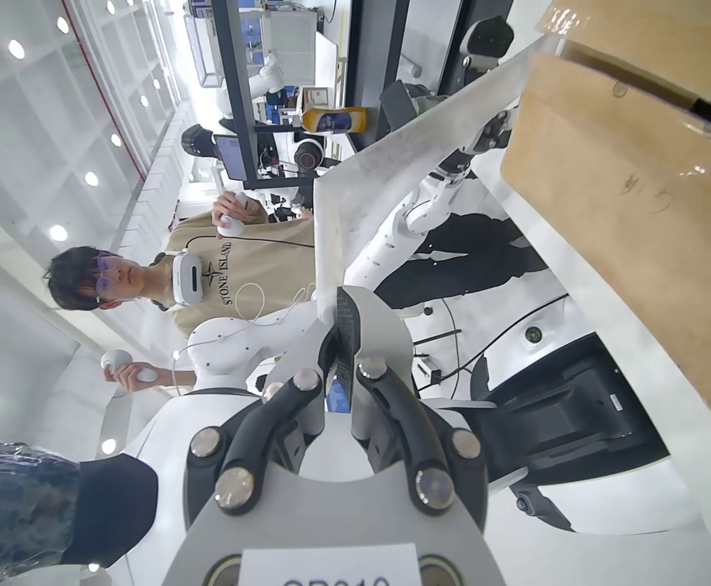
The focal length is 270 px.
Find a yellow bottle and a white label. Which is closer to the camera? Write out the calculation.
Yellow bottle: at (317, 121), depth ≈ 72.8 cm
White label: at (386, 564), depth ≈ 4.5 cm
Compare the depths: 4.5 < 72.8
Answer: white label
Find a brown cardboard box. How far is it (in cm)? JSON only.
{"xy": [615, 165], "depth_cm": 17.4}
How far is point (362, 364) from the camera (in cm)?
8.3
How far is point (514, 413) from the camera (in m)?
0.696
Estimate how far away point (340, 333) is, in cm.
11.2
